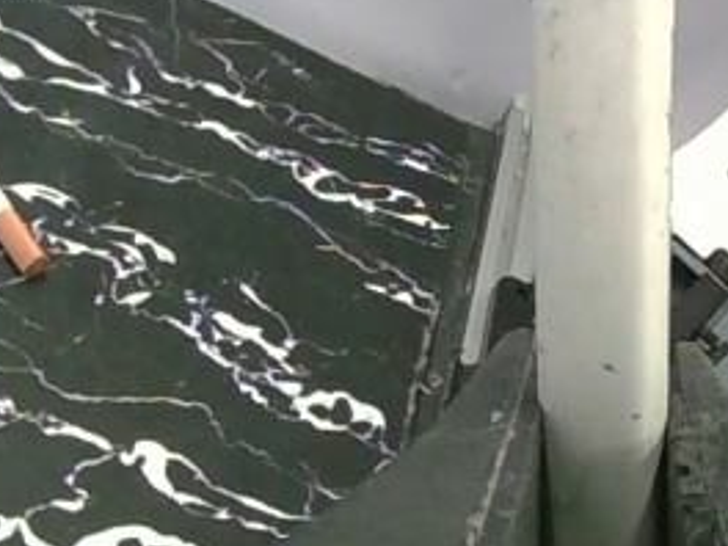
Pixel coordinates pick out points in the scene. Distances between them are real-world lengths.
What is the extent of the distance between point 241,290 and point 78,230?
7.7 centimetres

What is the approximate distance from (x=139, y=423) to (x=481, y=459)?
1.421 ft

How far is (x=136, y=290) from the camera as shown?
569 mm

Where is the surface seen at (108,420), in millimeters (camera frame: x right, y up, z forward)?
(-99, -59, 516)

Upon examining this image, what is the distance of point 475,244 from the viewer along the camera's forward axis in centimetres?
69.3

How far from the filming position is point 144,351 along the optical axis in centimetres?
54.7

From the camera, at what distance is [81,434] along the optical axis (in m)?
0.51

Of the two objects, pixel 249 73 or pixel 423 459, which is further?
pixel 249 73

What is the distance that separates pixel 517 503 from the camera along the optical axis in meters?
0.09

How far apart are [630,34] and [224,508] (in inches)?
16.87

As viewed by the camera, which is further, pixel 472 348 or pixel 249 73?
pixel 249 73

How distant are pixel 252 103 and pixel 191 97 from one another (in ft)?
0.12

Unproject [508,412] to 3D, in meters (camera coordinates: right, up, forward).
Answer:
(0.014, -0.013, 0.112)

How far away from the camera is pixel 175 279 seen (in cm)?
58.4

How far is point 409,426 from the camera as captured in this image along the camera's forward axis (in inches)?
22.65

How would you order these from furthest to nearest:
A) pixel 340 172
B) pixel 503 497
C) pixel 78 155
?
pixel 340 172 > pixel 78 155 > pixel 503 497

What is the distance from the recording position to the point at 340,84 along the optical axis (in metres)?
0.75

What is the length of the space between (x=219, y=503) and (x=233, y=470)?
0.056ft

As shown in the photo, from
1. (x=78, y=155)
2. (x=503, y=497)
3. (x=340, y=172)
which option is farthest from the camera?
(x=340, y=172)

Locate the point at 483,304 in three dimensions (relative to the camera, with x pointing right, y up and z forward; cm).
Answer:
(6.7, -1.7, 65.7)

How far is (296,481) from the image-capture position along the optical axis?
0.53 meters

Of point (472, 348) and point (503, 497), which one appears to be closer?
point (503, 497)

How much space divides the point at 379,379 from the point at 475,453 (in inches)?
19.24
